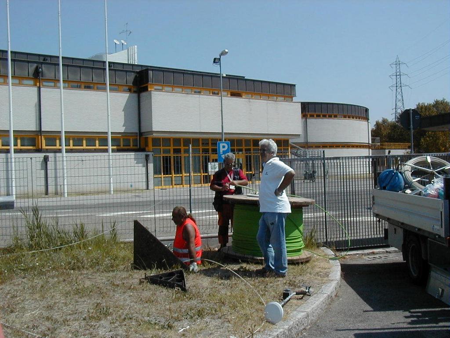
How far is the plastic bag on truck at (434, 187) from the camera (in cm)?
600.0
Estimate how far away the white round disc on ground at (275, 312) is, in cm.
460.5
